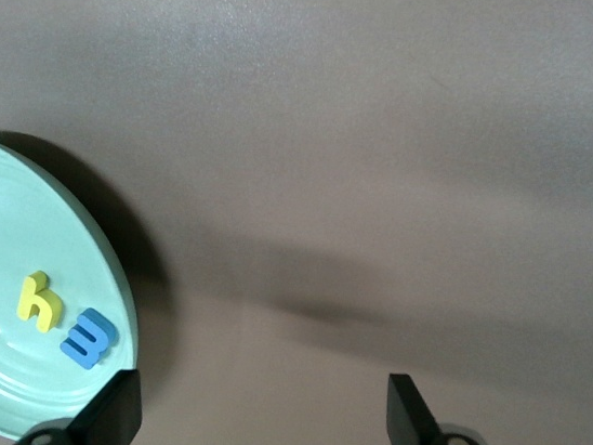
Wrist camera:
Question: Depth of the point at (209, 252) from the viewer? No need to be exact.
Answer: 22 centimeters.

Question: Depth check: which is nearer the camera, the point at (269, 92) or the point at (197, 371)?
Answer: The point at (269, 92).

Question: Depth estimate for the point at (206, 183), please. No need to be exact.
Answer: 21 centimeters.

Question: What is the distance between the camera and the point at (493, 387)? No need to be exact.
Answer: 20 centimeters.

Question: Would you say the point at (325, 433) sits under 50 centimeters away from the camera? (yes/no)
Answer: Yes.

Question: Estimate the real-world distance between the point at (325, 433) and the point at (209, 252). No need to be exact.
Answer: 12 centimeters.

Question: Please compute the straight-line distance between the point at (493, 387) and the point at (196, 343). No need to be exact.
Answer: 16 centimeters.

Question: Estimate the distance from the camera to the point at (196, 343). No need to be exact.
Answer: 24 centimeters.

